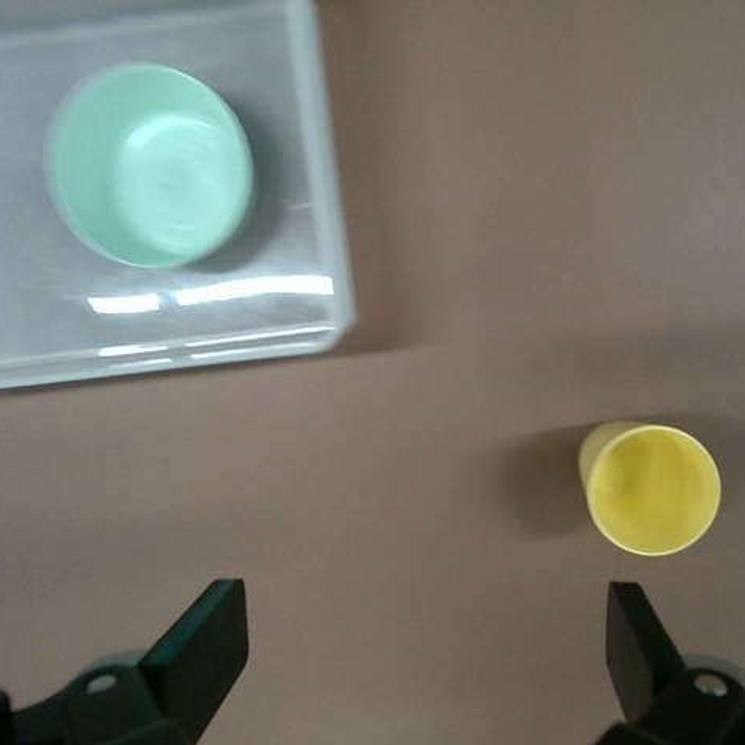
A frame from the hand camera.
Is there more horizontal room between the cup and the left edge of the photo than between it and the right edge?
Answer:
Yes
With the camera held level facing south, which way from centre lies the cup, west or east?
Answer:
West
